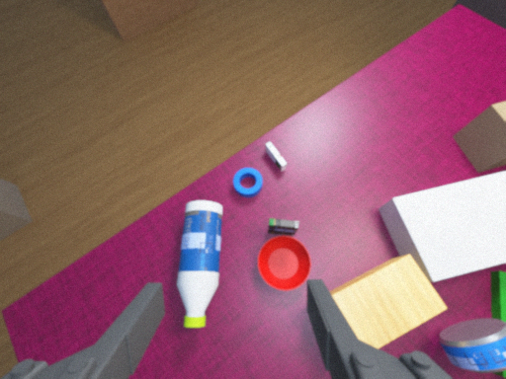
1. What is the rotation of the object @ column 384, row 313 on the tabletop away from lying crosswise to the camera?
approx. 25°
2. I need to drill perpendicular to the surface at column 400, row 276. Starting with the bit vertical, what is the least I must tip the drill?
approx. 0°
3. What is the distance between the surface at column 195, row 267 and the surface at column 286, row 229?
approx. 150 mm
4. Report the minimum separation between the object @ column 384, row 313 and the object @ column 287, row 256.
approx. 28 mm
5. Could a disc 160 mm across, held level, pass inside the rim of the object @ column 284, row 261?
nope
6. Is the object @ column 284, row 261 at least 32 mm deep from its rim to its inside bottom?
nope
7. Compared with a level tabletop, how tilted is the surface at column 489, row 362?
approx. 35°
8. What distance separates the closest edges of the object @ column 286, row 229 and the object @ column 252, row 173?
approx. 64 mm
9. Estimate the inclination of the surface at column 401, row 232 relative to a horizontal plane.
approx. 90°
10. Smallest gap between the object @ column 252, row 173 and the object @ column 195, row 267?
approx. 43 mm
